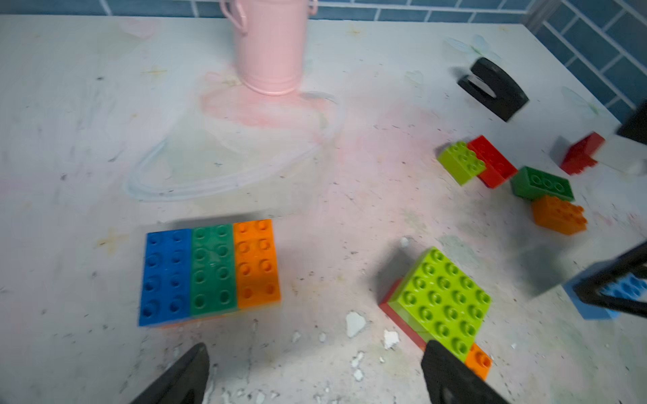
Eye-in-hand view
- Splitting the image with a vertical line between the orange top brick seen at (x=257, y=271) and the black stapler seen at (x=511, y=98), is the black stapler in the right or left part?
- Right.
- If the orange top brick seen at (x=257, y=271) is going to bump into the green brick seen at (x=439, y=300) by moving sideways, it has to move which way in the picture, right or left?
- Right.
- If the gripper moved sideways into the black stapler, which side of the gripper, left or right, would lead into the contact, as the camera sees it?
- Right.
